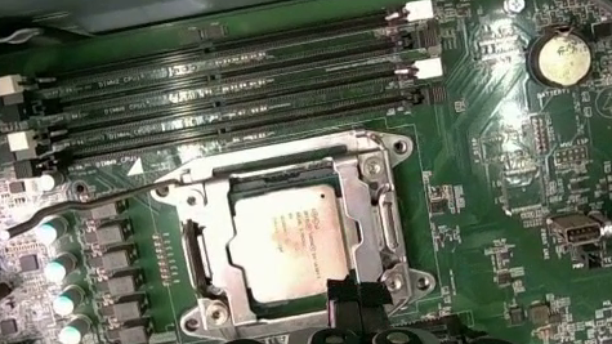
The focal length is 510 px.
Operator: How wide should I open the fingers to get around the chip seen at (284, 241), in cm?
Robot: 4.4
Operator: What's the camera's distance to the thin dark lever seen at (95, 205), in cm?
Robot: 17.8
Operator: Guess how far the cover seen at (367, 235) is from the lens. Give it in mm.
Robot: 194
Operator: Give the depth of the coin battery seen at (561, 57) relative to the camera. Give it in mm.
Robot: 191
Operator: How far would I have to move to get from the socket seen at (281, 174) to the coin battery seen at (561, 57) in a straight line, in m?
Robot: 0.115
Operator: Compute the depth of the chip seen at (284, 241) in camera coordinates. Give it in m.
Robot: 0.193
